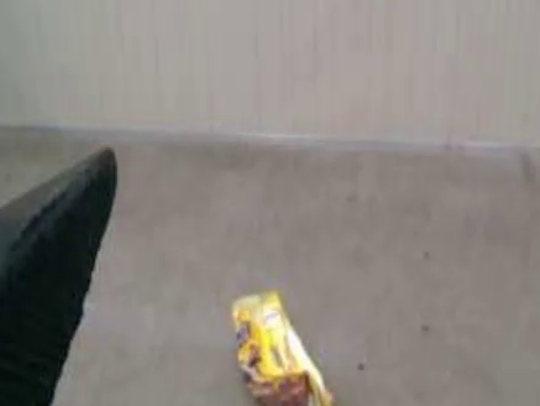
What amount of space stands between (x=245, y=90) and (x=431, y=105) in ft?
1.174

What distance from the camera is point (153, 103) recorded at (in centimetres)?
121.8

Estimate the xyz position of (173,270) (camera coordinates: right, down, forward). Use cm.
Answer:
(-13.2, 7.0, 86.0)

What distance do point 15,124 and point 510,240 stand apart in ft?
3.228

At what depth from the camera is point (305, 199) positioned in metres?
1.000

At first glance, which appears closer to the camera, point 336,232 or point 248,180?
point 336,232

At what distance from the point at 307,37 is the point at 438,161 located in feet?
0.967

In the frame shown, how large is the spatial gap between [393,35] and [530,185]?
1.026 ft

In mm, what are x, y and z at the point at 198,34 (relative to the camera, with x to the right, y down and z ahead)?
(-134, -238, 1145)

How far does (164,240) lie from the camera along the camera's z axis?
0.926 meters

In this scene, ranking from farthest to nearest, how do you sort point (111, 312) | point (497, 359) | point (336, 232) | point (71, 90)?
1. point (71, 90)
2. point (336, 232)
3. point (111, 312)
4. point (497, 359)

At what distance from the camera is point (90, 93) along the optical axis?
1.231 meters

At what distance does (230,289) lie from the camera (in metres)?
0.822

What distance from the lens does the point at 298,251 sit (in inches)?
34.78

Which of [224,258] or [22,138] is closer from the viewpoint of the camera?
[224,258]

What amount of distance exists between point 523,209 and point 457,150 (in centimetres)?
20.0

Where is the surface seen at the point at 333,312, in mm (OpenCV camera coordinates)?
(80, 104, 771)

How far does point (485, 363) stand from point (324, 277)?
23.5 centimetres

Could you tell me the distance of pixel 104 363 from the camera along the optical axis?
72.0 cm

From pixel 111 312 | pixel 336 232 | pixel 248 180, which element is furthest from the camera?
pixel 248 180

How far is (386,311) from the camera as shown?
0.764 m

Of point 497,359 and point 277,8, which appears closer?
point 497,359

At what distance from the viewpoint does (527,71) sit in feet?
3.494
